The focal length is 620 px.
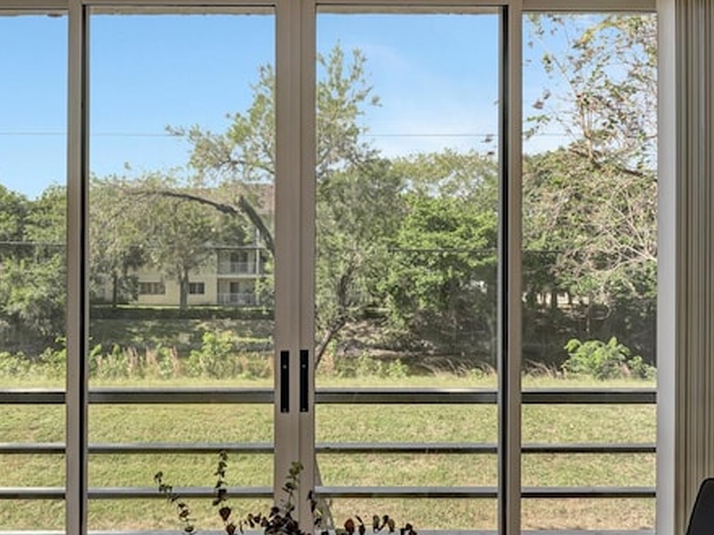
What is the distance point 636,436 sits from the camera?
233 centimetres

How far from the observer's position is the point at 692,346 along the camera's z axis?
7.19 feet

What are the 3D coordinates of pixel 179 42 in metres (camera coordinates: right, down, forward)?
(-0.62, -0.78, 2.11)

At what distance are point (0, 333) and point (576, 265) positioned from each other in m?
2.04

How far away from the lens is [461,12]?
220 cm

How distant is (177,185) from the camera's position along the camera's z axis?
6.92 ft

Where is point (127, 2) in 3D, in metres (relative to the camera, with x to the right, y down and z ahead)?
(-0.79, -0.91, 2.05)

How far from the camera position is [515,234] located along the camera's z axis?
2191 mm

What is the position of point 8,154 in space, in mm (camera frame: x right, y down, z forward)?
(-1222, -396, 2065)

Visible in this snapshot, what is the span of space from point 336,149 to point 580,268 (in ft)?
3.14

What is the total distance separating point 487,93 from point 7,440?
81.8 inches

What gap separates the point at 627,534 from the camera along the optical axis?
2.33 metres

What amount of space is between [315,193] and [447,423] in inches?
36.5

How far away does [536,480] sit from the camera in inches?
89.5

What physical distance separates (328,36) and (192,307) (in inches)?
41.5

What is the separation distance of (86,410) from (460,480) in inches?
52.0

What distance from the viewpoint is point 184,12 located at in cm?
210

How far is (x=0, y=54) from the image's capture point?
2.07m
